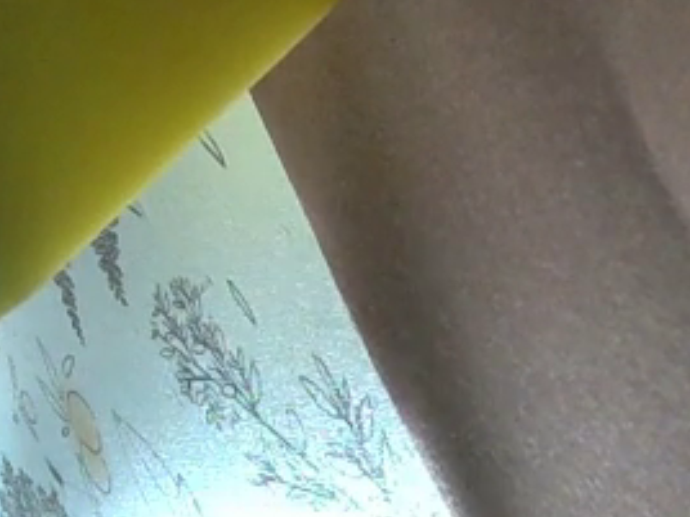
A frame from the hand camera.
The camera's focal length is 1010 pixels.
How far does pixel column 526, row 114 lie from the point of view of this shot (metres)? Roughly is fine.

Depth: 0.07 metres.

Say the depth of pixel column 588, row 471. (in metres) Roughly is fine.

That's 0.07 metres.

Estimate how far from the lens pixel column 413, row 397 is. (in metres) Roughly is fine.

Close to 0.09 metres.

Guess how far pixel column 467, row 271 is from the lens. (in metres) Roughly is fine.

About 0.08 metres from the camera.

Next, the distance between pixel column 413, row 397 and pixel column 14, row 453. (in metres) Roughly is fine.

About 0.13 metres, straight-line.

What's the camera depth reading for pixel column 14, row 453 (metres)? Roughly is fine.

Pixel column 14, row 453 sits about 0.20 metres away.

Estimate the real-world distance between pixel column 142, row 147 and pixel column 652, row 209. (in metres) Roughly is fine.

Roughly 0.03 metres in a straight line.

